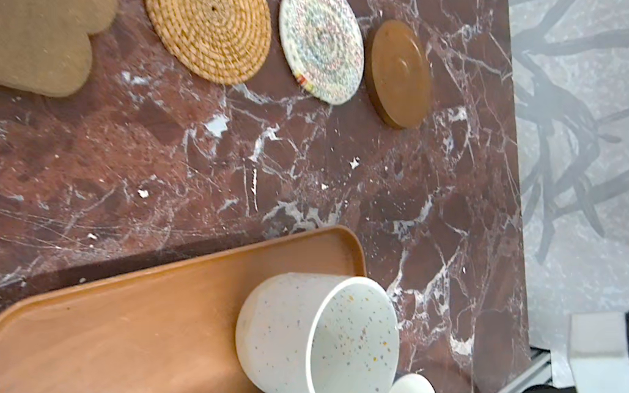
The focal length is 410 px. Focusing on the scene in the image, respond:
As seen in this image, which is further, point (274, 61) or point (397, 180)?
point (397, 180)

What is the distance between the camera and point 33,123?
234mm

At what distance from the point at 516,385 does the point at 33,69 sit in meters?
0.716

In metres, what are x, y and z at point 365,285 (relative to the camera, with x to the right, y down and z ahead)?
(0.034, 0.057, 0.276)

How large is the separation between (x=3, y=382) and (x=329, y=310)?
0.709 ft

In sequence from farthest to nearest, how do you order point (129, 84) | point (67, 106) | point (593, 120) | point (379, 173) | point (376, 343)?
point (593, 120) > point (379, 173) > point (376, 343) > point (129, 84) > point (67, 106)

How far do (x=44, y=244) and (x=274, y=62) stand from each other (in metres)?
0.225

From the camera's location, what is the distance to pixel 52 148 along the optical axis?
240mm

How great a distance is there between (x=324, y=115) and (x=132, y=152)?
0.189 metres

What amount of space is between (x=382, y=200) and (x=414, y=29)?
0.676 feet

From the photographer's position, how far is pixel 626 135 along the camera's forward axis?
668mm

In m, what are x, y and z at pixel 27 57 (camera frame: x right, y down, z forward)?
(-0.162, -0.073, 0.230)

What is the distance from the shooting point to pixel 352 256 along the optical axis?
0.401m

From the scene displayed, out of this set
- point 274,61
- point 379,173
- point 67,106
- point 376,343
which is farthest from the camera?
point 379,173

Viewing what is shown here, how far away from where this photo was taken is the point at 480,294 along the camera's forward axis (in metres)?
0.583

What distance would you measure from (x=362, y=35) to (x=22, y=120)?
1.073 feet

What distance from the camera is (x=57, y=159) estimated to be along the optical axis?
0.789 ft

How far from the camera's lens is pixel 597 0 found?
696 mm

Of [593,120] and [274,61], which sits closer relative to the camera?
[274,61]

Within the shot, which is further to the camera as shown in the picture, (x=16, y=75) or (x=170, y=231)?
(x=170, y=231)

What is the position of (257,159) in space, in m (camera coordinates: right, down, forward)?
(-0.048, -0.027, 0.343)

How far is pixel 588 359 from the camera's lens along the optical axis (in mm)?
158

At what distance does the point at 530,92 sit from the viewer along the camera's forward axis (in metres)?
0.764
